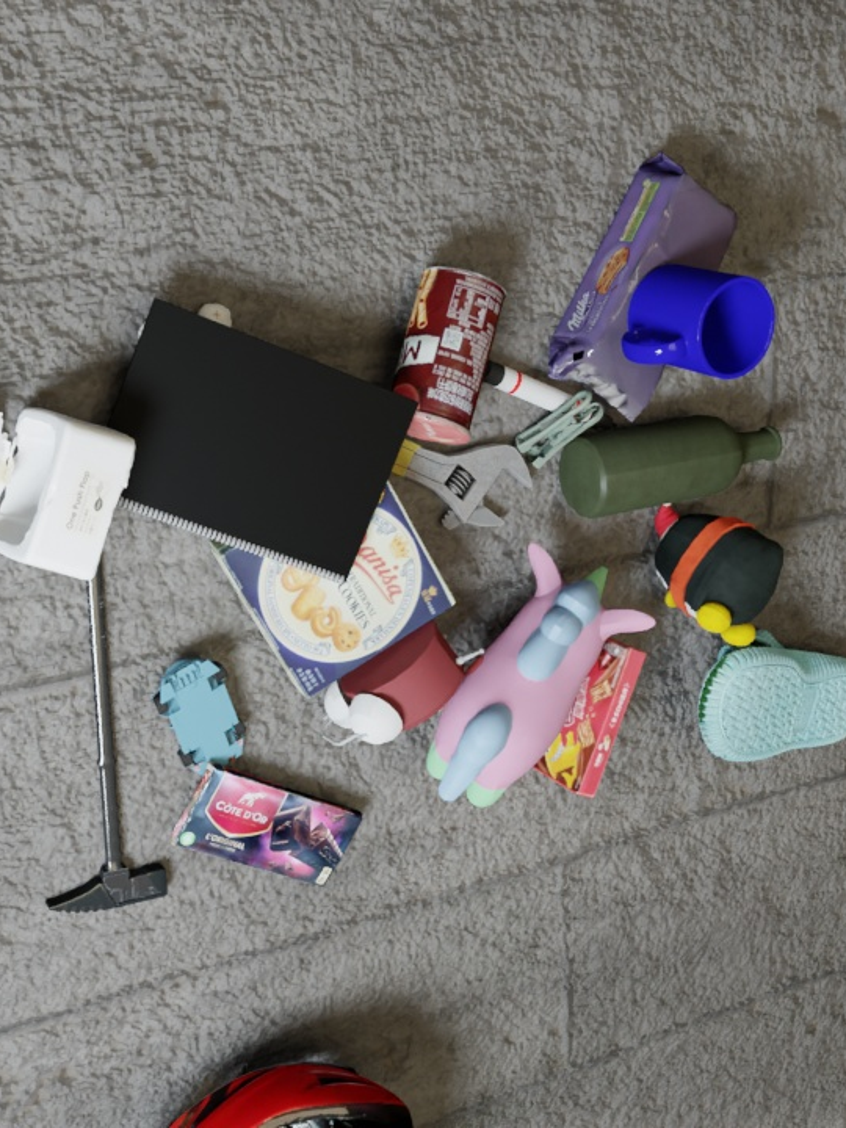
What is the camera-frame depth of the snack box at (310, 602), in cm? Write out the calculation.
Edge pixels: (257, 629), (418, 533)
True size parallel to the image plane: about 14.7 cm
Size in the image = sqrt((418 - 257)^2 + (629 - 533)^2) = 187 px
Focal length: about 1440 px
Distance from the camera = focal length * true size / size in the image = 1440 * 14.7 / 187 = 113.2 cm
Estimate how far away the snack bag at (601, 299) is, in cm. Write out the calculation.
Edge pixels: (697, 182), (589, 388)
True size parallel to the image plane: about 19.4 cm
Size in the image = sqrt((697 - 589)^2 + (388 - 182)^2) = 233 px
Distance from the camera = focal length * true size / size in the image = 1440 * 19.4 / 233 = 119.9 cm
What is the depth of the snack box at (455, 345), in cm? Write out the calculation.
Edge pixels: (465, 270), (423, 441)
True size parallel to the image plane: about 13.7 cm
Size in the image = sqrt((465 - 423)^2 + (441 - 270)^2) = 176 px
Distance from the camera = focal length * true size / size in the image = 1440 * 13.7 / 176 = 112.1 cm
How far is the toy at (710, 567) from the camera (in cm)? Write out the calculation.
Edge pixels: (733, 516), (733, 647)
True size parallel to the image plane: about 11.5 cm
Size in the image = 647 - 516 = 131 px
Distance from the camera = focal length * true size / size in the image = 1440 * 11.5 / 131 = 126.4 cm
